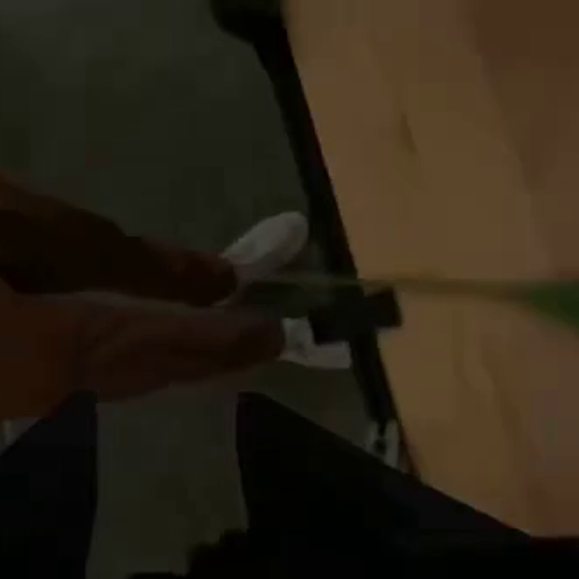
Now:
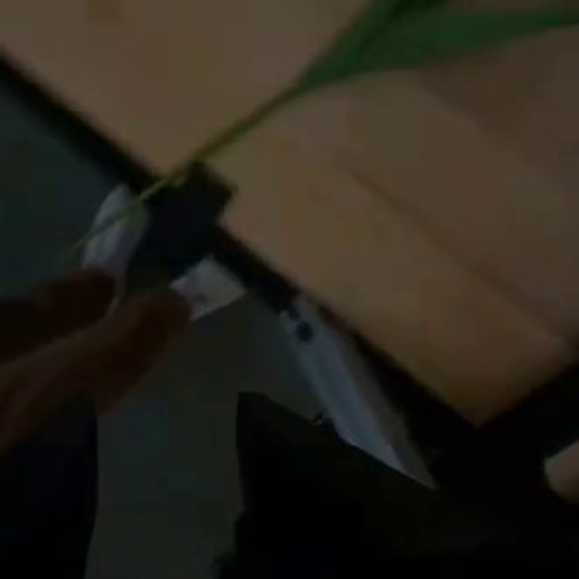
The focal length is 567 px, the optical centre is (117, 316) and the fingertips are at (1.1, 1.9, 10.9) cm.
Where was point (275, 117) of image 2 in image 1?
[472, 299]
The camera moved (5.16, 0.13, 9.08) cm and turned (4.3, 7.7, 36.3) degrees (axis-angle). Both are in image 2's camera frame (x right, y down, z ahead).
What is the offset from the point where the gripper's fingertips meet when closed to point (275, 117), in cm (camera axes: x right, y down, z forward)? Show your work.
In image 1: (472, 299)
Lens distortion: small
With the camera's turn undone = (472, 299) rotated by (-4.3, -7.7, -36.3) degrees = (316, 170)
Disparity in y = 170 - 117 = 53 px
Pixels from centre = 170 - 316 = -146 px
Depth = (focal length · move down - pixels from centre · move ahead) / disparity = (567 · 0.13 - (-146) · 9.08) / 53 = (73.71 - (-1325.68)) / 53 = 1399.39 / 53 = 26.4 cm
Right of the camera = (x - centre x) · depth / focal length = (275 - 117) · 26.4 / 567 = 7.4 cm
Down from the camera = (y - centre y) · depth / focal length = (117 - 316) · 26.4 / 567 = -9.3 cm
Offset = (right, down, depth) - fingertips = (7.4, -9.3, 26.4) - (1.1, 1.9, 10.9) = (6.3, -11.2, 15.5) cm
Would the fingertips close on that exact spot? no
